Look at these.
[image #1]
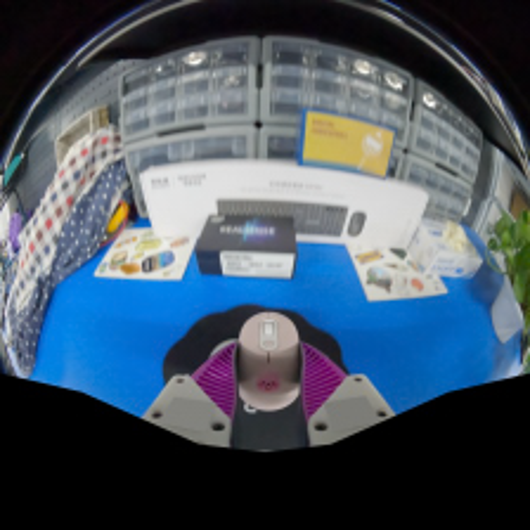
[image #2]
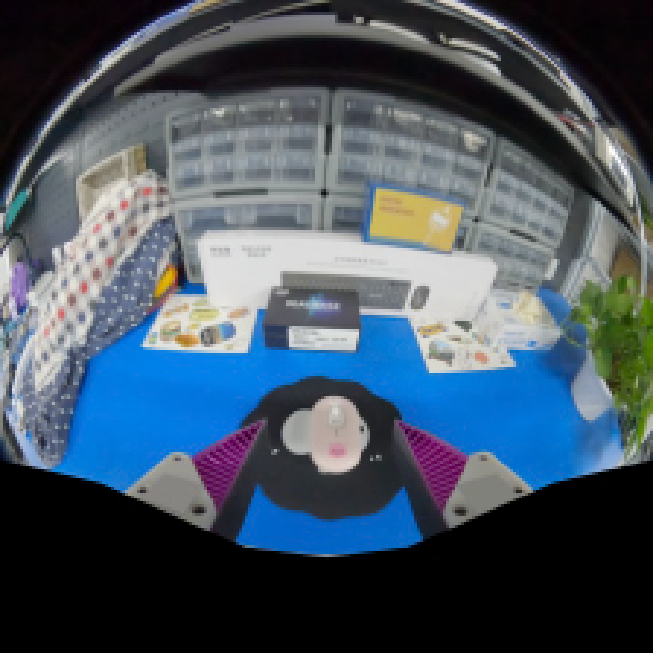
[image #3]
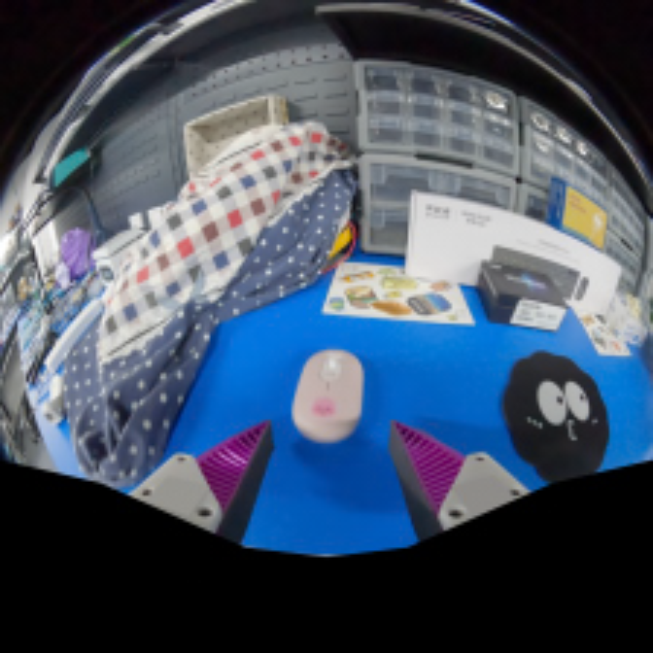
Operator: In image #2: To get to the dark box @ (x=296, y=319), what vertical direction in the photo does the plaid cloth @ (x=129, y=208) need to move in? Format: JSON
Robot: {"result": "down"}
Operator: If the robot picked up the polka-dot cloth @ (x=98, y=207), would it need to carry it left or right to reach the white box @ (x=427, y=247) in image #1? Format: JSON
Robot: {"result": "right"}
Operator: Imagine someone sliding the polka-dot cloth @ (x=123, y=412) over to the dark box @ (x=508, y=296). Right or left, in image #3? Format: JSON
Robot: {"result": "right"}
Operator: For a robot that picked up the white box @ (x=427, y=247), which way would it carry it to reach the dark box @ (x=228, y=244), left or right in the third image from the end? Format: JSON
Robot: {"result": "left"}
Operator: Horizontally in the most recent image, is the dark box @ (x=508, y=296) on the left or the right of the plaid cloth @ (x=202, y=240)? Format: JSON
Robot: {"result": "right"}
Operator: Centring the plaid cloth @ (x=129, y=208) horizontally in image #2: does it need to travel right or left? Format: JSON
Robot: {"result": "right"}
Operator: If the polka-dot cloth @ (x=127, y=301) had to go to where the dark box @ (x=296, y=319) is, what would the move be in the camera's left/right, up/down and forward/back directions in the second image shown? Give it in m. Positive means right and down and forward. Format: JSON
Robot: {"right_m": 0.33, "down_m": 0.03, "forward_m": 0.02}
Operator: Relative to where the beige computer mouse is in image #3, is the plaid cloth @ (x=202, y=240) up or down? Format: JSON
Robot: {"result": "up"}
